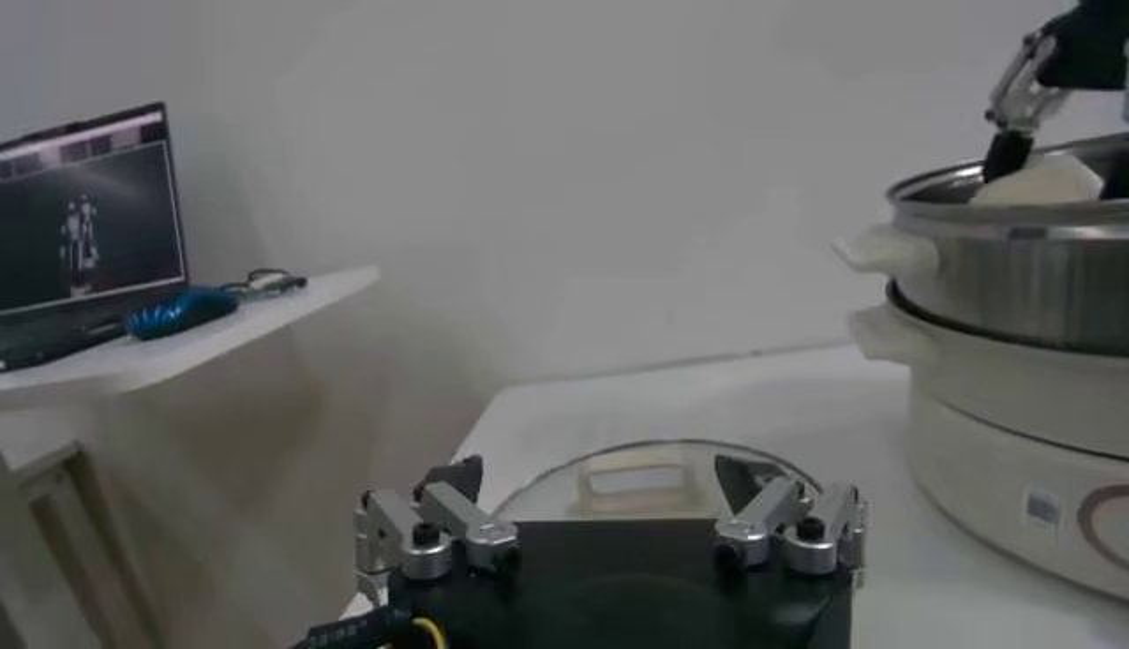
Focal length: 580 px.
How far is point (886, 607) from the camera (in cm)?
33.8
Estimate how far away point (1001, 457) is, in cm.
33.2
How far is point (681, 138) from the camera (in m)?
0.690
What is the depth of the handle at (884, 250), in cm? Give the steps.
Actual size: about 6.1 cm
Endpoints: (835, 250), (937, 250)
Size in the image = 937 - 835 = 102 px
Depth = focal length * actual size / size in the image = 580 * 6.1 / 102 = 34.7 cm
